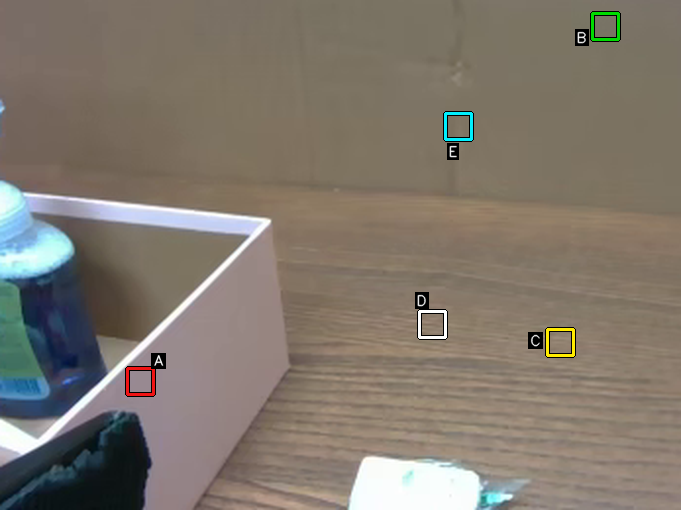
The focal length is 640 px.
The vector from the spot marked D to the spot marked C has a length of 8.9 centimetres.
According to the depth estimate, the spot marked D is 44.8 centimetres from the camera.
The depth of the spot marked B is 51.3 centimetres.
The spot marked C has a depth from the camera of 42.0 centimetres.
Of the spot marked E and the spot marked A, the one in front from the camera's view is the spot marked A.
